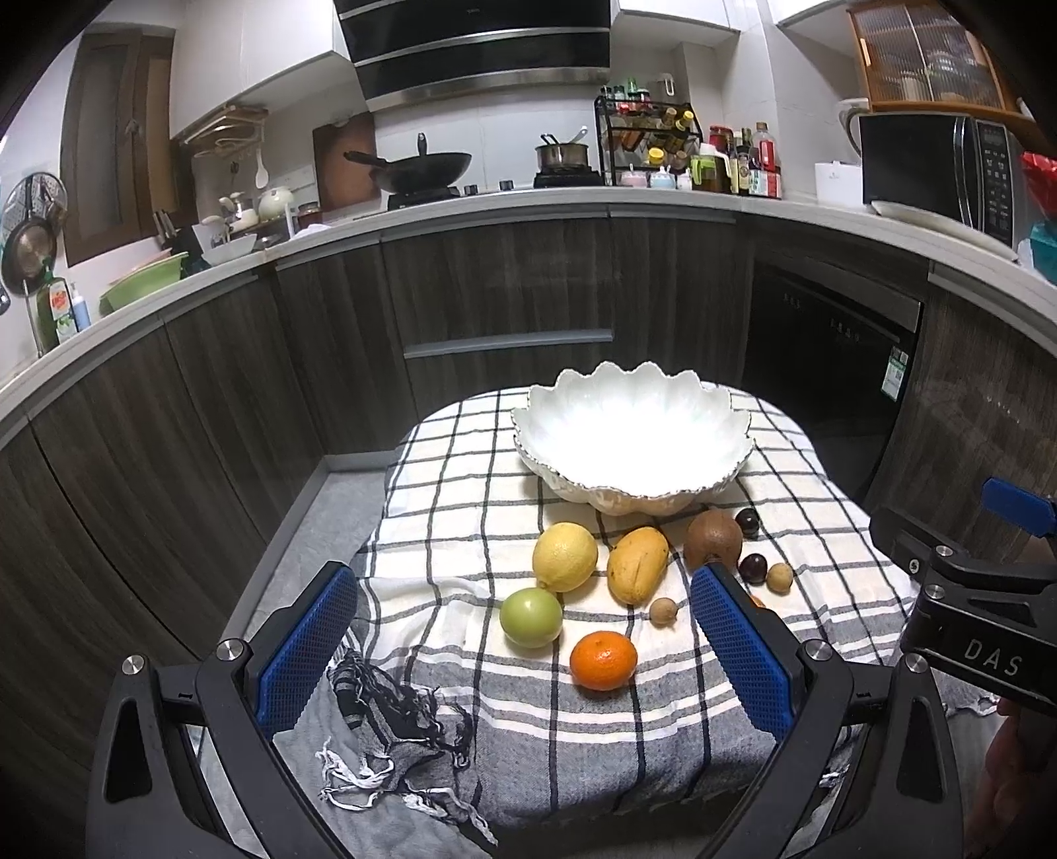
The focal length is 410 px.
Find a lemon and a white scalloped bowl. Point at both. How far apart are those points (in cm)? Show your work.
Lemon: pixel (567, 550), depth ≈ 32.7 cm
White scalloped bowl: pixel (644, 439), depth ≈ 52.2 cm
Offset in the image plane ≈ 15.6 cm
Depth offset = 52.2 - 32.7 = 19.5 cm
Straight-line distance = sqrt(offset in the image plane^2 + depth offset^2) = sqrt(15.6^2 + 19.5^2) = 25.0 cm
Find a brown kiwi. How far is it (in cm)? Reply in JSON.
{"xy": [713, 535], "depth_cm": 32.1}
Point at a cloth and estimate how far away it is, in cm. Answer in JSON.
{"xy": [464, 723], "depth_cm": 24.1}
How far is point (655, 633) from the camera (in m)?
0.296
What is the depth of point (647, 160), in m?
1.084
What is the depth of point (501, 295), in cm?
101.7
